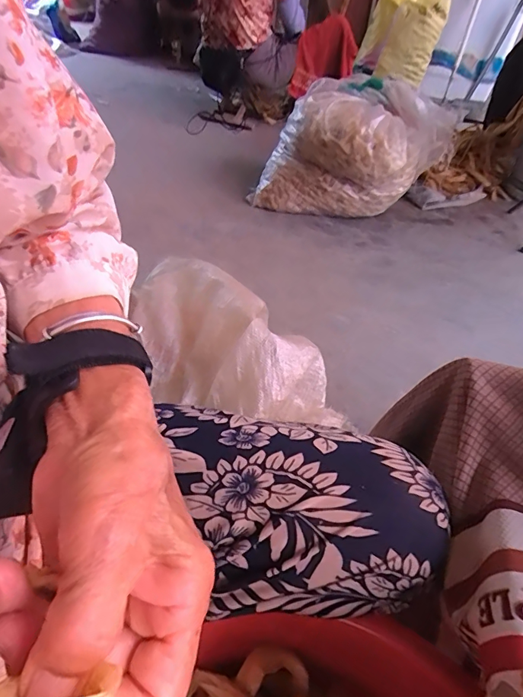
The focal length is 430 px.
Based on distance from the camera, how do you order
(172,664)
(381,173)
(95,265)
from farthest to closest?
(381,173)
(95,265)
(172,664)

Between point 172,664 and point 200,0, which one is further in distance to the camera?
point 200,0

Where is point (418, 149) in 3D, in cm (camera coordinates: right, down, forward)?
(49.2, -62.3, 134.6)

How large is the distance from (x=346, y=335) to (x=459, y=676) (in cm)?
71.4

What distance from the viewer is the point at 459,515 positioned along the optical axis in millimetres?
271

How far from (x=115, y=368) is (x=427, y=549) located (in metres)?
0.200

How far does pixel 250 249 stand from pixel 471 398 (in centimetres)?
102.5

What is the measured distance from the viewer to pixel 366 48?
220.9cm

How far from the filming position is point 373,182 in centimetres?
126.4

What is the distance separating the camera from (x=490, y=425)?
282 millimetres

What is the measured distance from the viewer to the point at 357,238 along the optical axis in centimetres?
129.9

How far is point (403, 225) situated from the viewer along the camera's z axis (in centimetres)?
137.4

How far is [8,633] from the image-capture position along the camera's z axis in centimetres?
13.9

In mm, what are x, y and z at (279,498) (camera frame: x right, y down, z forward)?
(10, 87, 250)

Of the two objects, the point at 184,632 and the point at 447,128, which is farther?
the point at 447,128

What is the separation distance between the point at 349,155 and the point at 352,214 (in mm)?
204

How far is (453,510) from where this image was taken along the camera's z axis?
274mm

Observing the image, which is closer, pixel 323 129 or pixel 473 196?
pixel 323 129

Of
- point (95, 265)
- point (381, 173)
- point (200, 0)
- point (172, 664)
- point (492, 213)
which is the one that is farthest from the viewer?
point (200, 0)

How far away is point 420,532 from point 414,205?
4.821 feet

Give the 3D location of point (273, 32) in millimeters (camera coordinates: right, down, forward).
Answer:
(54, -1399, 1909)

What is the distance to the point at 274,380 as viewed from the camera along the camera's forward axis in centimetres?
50.3

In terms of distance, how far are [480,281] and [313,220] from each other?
1.699 ft
